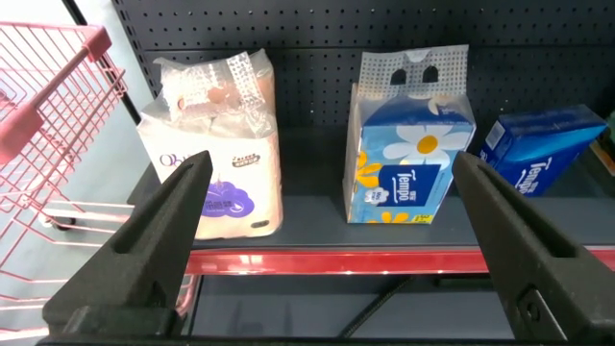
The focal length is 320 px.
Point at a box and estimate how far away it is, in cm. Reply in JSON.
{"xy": [536, 140], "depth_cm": 43.5}
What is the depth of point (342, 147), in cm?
62.0
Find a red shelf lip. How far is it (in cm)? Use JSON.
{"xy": [229, 260], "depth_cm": 47.2}
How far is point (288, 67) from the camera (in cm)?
57.4
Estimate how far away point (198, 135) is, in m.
0.364
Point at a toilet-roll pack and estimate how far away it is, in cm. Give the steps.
Location: (212, 111)
Edge pixels: (147, 152), (277, 142)
Apparent span = sqrt((277 - 147)^2 + (152 - 142)^2) = 130 px
Real span ≈ 15.5 cm
Depth = focal length * real span / apparent span = 320 * 15.5 / 130 = 38.2 cm
